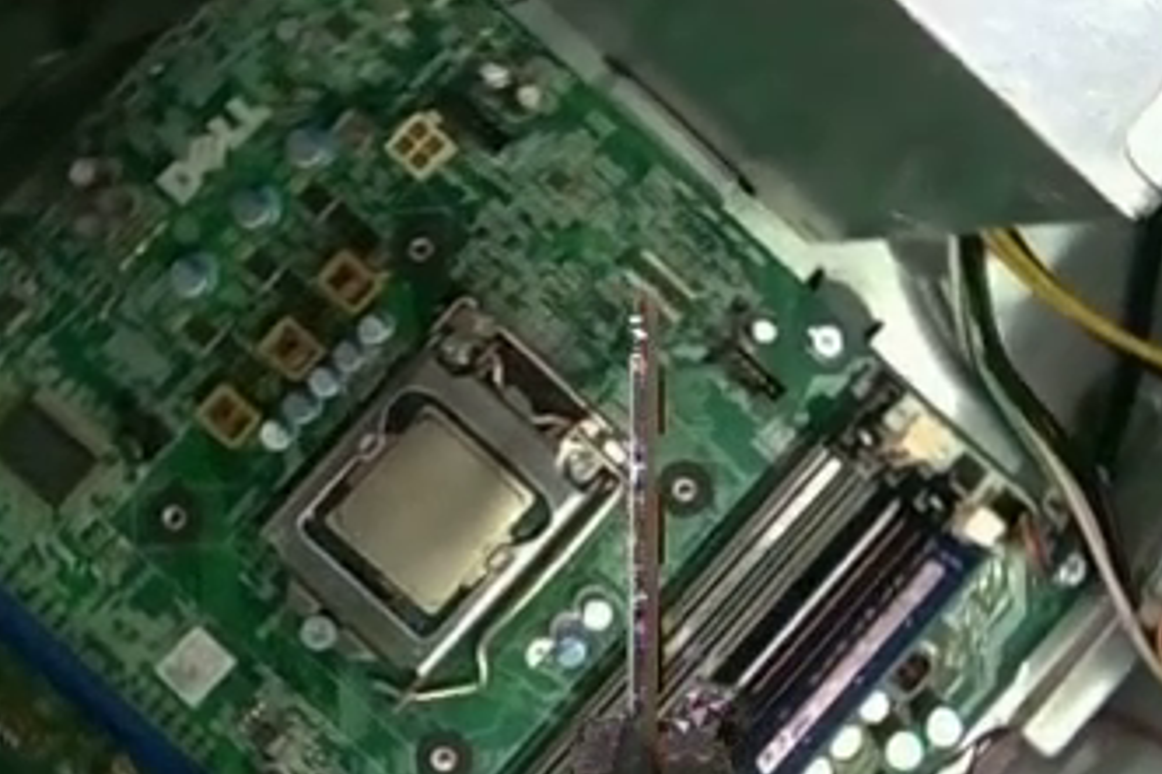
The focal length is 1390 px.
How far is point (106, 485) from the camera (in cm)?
28.7
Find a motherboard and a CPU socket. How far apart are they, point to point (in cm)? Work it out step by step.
Motherboard: at (194, 562), depth ~ 28.7 cm
CPU socket: at (474, 474), depth ~ 28.6 cm
Gap in the image plane ~ 6.1 cm
Depth gap = 28.7 - 28.6 = 0.1 cm
Straight-line distance = sqrt(gap in the image plane**2 + depth gap**2) = sqrt(6.1**2 + 0.1**2) = 6.1 cm
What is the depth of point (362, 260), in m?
0.291
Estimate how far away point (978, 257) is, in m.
0.289
